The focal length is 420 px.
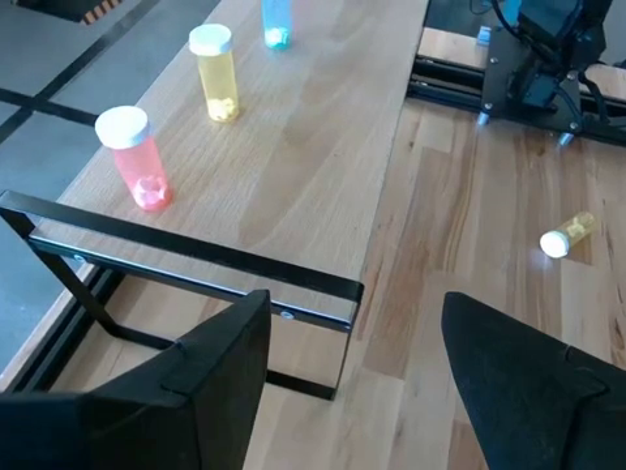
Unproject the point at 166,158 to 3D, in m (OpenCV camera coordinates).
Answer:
(-0.101, -0.053, 0.294)

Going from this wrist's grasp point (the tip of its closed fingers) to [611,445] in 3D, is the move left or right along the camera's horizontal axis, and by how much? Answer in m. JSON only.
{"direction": "right", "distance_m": 0.025}

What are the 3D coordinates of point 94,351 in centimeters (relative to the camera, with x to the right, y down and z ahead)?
(-18.7, 10.0, 36.4)

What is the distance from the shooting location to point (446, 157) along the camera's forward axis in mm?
509

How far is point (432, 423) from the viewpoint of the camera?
0.337 m

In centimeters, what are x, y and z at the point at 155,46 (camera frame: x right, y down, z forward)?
(-75.0, -90.2, 203.9)

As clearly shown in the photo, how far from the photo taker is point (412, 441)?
32.9 centimetres

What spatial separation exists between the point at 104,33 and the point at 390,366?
7.636 ft

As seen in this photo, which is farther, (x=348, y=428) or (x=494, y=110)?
(x=494, y=110)

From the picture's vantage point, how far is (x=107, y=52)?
200.2cm

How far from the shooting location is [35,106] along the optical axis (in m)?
1.783

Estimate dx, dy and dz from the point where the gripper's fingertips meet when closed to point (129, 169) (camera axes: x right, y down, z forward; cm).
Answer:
(-11.7, -5.7, 13.3)

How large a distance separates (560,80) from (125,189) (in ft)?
1.637

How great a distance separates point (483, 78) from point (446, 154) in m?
0.145

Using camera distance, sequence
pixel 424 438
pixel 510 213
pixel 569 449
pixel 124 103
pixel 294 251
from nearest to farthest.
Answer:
pixel 569 449, pixel 294 251, pixel 424 438, pixel 510 213, pixel 124 103

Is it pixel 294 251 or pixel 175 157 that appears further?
pixel 175 157

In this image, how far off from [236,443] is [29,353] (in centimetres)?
35.6

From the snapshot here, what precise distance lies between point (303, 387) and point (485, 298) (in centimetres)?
19.4

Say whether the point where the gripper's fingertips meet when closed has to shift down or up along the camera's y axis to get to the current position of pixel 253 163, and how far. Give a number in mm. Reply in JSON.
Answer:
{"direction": "up", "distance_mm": 69}

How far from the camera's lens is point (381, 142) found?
307 millimetres

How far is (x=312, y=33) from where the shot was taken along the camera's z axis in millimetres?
388

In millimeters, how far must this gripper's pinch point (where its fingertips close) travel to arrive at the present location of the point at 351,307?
120

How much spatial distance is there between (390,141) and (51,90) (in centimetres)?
201.2

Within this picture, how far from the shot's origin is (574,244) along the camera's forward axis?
43.8 cm

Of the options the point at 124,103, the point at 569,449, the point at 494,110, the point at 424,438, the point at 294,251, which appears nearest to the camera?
the point at 569,449

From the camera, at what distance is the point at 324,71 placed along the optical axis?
355mm

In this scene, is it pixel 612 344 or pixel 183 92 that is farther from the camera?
pixel 612 344
